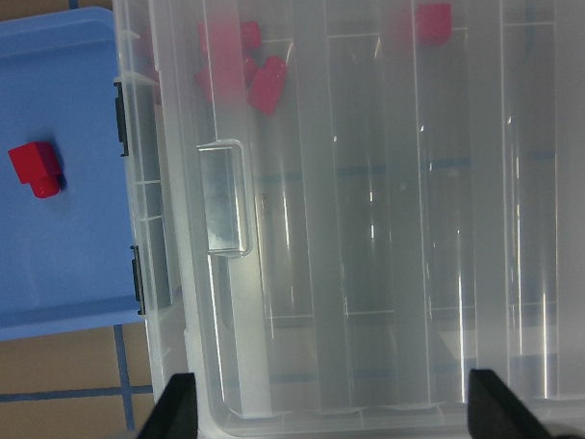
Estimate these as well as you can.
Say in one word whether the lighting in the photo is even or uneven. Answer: Uneven
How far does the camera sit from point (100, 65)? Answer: Approx. 48.2 cm
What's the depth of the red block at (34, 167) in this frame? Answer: Approx. 46.8 cm
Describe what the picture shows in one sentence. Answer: A clear, ribbed plastic container with several red pieces visible through it sits beside a blue tray holding another red piece, on a brown surface with dark blue lines, with two dark gripper fingers at the bottom edge.
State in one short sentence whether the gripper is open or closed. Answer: The gripper is open.
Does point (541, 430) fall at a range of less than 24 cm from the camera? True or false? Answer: True
